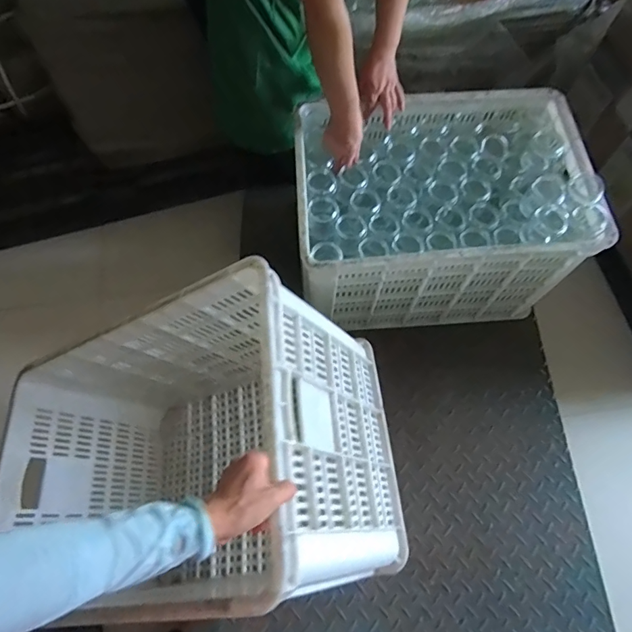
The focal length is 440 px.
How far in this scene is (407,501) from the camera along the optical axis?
38.10 inches

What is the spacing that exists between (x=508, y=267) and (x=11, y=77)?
1.49m

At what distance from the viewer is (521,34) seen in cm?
140.1

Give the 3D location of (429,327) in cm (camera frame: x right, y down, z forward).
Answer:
(29.4, 3.0, 113.0)

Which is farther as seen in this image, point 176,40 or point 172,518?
point 176,40

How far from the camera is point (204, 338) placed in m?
0.79

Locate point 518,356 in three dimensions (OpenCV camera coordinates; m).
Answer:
(0.503, 0.101, 1.088)

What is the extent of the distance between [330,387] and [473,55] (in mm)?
1281

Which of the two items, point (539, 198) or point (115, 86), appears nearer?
point (539, 198)

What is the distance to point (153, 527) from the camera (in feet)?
1.23

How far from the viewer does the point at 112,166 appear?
1342mm

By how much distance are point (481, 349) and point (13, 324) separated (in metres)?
1.40

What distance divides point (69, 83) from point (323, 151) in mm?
750

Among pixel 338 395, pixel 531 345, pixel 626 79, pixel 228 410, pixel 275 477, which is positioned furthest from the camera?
pixel 626 79

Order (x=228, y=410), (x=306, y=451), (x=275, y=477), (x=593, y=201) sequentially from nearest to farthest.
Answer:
1. (x=275, y=477)
2. (x=306, y=451)
3. (x=593, y=201)
4. (x=228, y=410)

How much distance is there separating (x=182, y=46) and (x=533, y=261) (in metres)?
1.02

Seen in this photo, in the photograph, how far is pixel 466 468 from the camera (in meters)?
0.99

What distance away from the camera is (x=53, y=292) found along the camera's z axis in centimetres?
140.6

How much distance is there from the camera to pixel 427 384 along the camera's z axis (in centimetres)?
107.3

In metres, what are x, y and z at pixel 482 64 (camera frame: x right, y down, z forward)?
(0.541, -0.817, 1.423)

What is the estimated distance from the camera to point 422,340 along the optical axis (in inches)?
43.71

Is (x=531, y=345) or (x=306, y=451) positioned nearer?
(x=306, y=451)

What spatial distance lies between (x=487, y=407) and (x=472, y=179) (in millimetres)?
530
